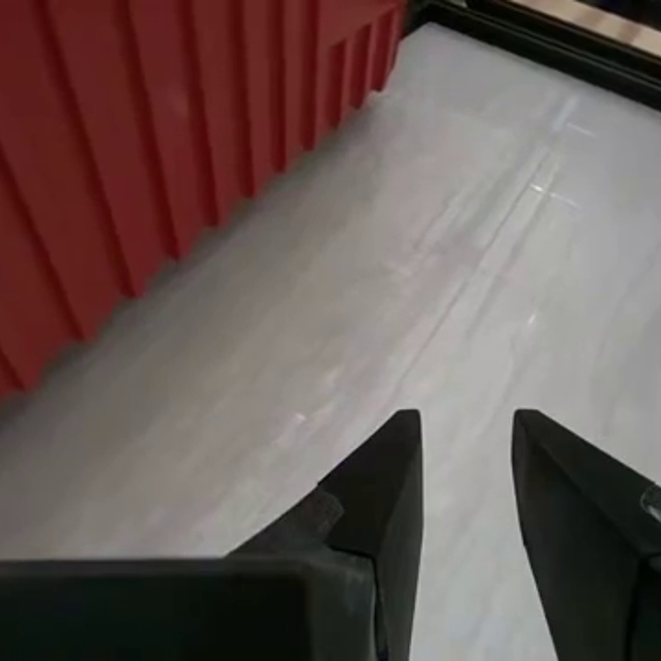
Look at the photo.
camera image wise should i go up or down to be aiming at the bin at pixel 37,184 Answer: up
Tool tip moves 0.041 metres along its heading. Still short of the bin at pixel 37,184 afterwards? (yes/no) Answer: yes
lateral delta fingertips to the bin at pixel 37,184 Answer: left 0.131 metres
